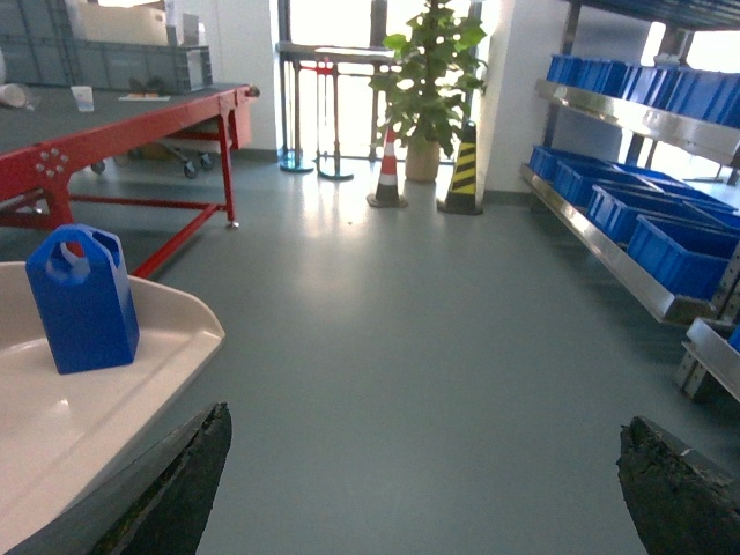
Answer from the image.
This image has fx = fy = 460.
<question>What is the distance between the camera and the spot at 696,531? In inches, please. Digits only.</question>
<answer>2.9</answer>
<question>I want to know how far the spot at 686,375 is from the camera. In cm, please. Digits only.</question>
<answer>170.0</answer>
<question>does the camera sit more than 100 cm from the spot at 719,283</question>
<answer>yes</answer>
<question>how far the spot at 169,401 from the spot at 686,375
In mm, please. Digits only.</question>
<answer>1917</answer>
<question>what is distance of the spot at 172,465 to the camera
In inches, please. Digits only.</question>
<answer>3.1</answer>
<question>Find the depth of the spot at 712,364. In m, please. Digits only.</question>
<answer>1.392</answer>
